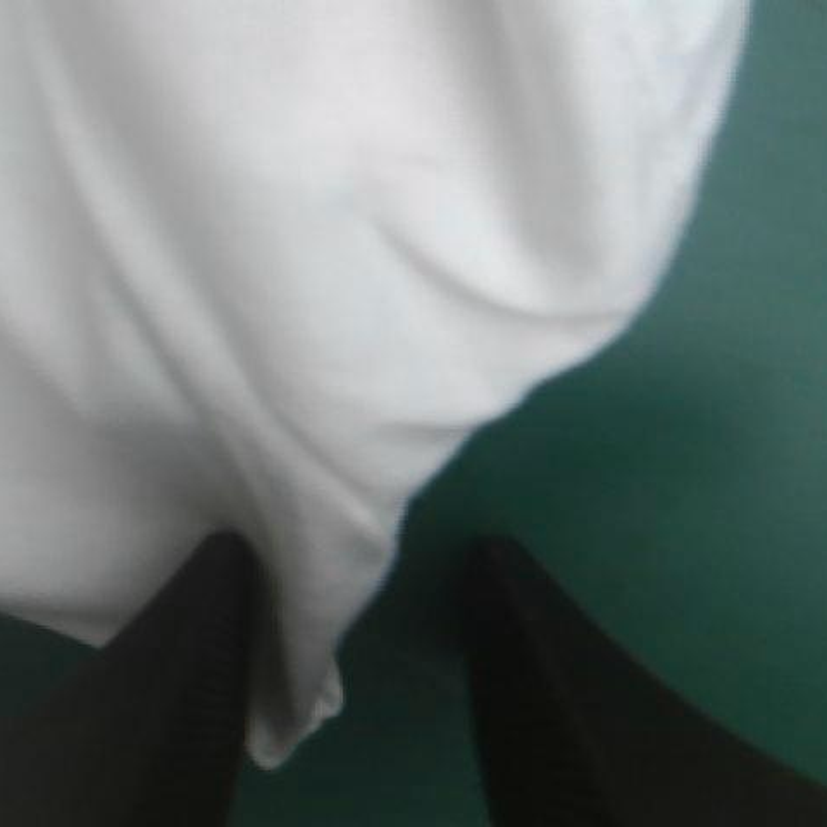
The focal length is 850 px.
With respect to the gripper, is the white T-shirt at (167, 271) located on the left or on the right?

left

What's the tool-frame vertical offset between the gripper's line and the white T-shirt? Round it.

5 centimetres up

Report the depth value at the white T-shirt. Round it.

9 centimetres

